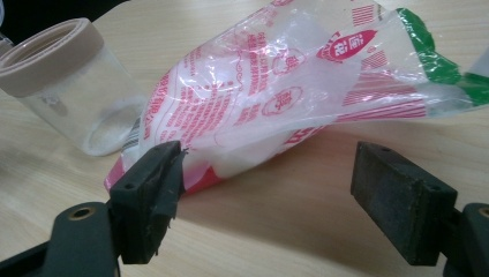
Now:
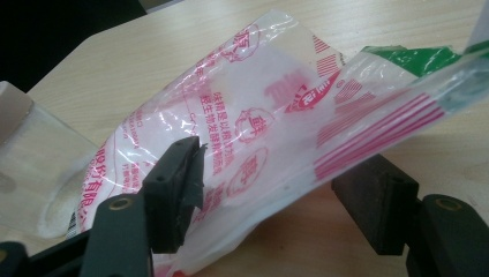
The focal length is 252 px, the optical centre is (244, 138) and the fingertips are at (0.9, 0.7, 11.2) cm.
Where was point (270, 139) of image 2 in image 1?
[298, 78]
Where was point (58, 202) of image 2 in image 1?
[101, 130]
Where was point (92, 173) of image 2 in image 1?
[157, 92]
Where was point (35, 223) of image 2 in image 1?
[80, 144]
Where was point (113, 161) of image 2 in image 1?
[174, 84]
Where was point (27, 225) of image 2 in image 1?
[76, 143]
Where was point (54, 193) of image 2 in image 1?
[96, 124]
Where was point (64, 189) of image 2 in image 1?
[106, 122]
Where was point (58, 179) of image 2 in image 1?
[100, 114]
